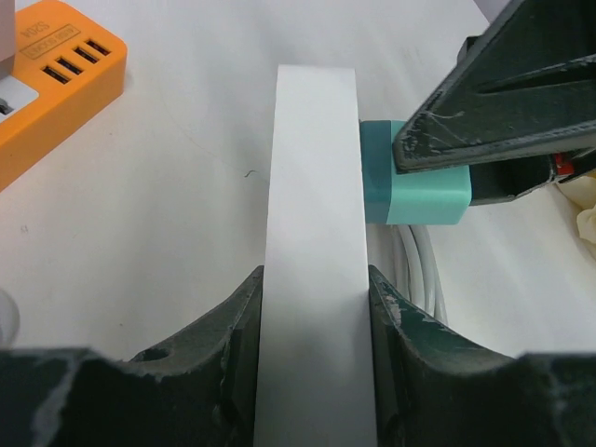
lens-to-point at [242, 223] distance: 24 centimetres.
the point at [206, 104] rearward offset from the point at [518, 140]: 15 centimetres.
further back: the point at [32, 298] or the point at [284, 376]: The point at [32, 298].
the point at [45, 229] camera range: 19 centimetres.
measured depth of the point at [293, 202]: 13 centimetres.
spatial distance the point at [518, 140] to the point at [206, 104]: 21 centimetres.
